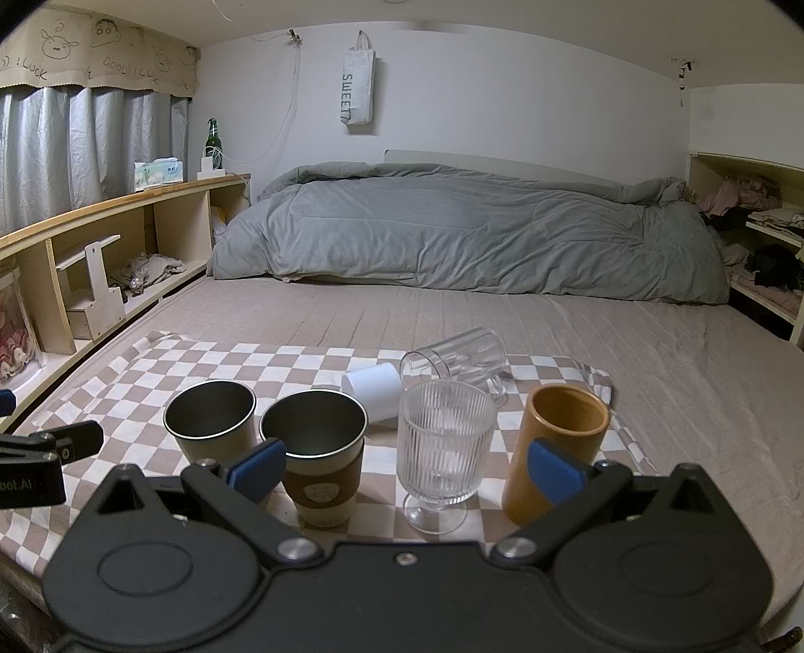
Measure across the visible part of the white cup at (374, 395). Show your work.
True size ≈ 6.1 cm
Edges: (367, 367), (380, 420)
Size in pixels = √((380 - 367)² + (420 - 367)²) = 55 px
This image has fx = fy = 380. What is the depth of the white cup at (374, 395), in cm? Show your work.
Distance = focal length · true size / size in pixels = 380 · 6.1 / 55 = 42.1 cm
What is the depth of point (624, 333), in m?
0.882
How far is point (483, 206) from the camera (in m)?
1.194
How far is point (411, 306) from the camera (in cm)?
98.9
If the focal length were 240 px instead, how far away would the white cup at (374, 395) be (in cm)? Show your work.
Distance = focal length · true size / size in pixels = 240 · 6.1 / 55 = 26.6 cm
